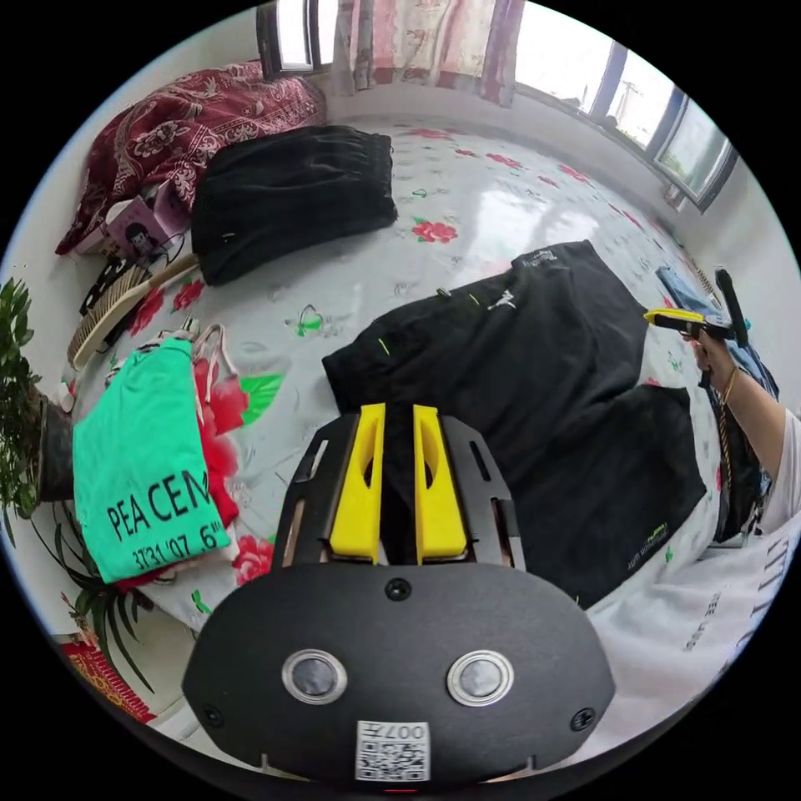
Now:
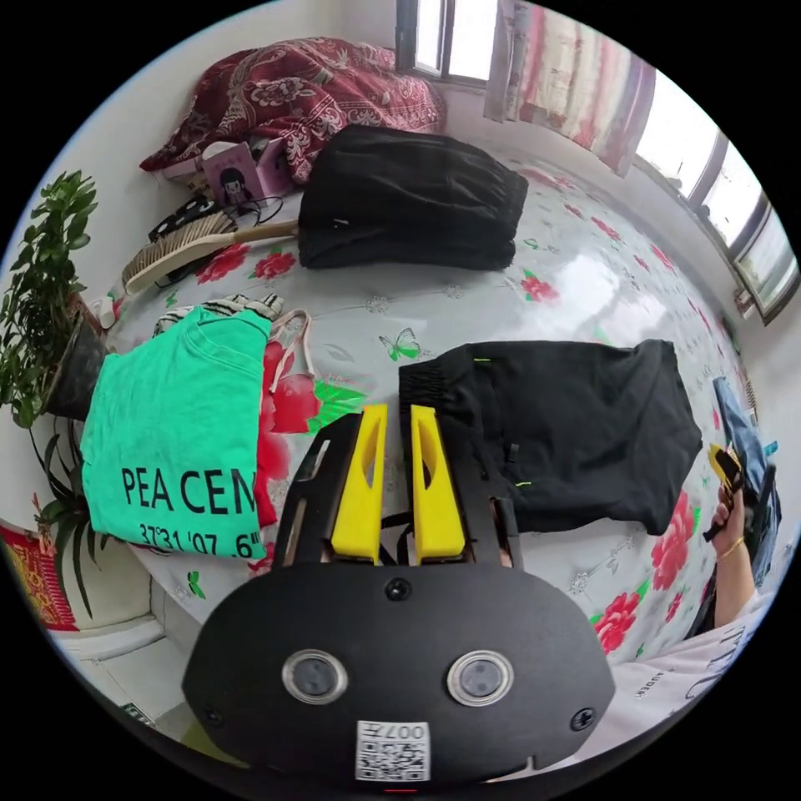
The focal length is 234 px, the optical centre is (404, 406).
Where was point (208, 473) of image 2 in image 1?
[165, 481]
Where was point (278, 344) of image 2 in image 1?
[204, 359]
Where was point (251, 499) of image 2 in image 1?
[204, 493]
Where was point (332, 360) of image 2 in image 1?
[249, 355]
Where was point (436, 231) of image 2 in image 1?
[311, 212]
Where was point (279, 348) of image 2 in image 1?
[206, 362]
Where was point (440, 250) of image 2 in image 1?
[322, 227]
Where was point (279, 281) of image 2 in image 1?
[194, 307]
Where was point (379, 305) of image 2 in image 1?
[280, 295]
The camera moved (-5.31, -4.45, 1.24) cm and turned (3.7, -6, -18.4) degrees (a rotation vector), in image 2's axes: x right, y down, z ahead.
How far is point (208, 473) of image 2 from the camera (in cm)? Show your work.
Same point in image 1: (165, 481)
Lens distortion: too large to triangulate
Estimated depth ≈ 13.9 cm
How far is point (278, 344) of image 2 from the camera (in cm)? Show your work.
Same point in image 1: (204, 359)
Lens distortion: too large to triangulate
Estimated depth ≈ 25.4 cm
